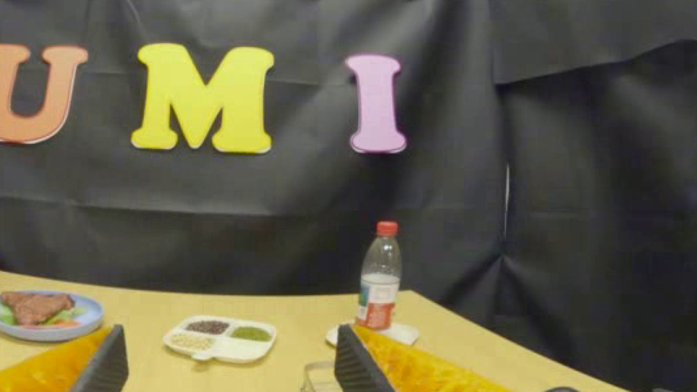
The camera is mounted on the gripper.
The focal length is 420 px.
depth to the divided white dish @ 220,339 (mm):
589
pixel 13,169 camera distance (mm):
798
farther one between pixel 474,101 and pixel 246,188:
pixel 474,101
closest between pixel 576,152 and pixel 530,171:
pixel 576,152
